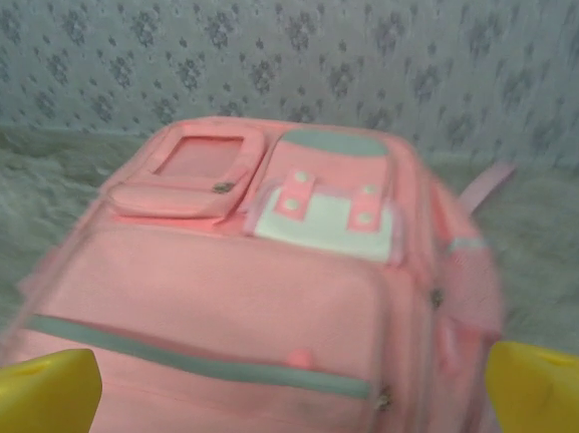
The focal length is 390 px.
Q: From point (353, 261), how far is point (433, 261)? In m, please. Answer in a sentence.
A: distance from point (353, 261) to point (433, 261) is roughly 0.074m
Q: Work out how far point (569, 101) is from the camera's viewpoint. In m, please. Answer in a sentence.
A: From the viewpoint of this photo, point (569, 101) is 0.513m away.
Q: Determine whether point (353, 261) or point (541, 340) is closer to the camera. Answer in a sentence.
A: Between point (353, 261) and point (541, 340), the one more in the foreground is point (353, 261).
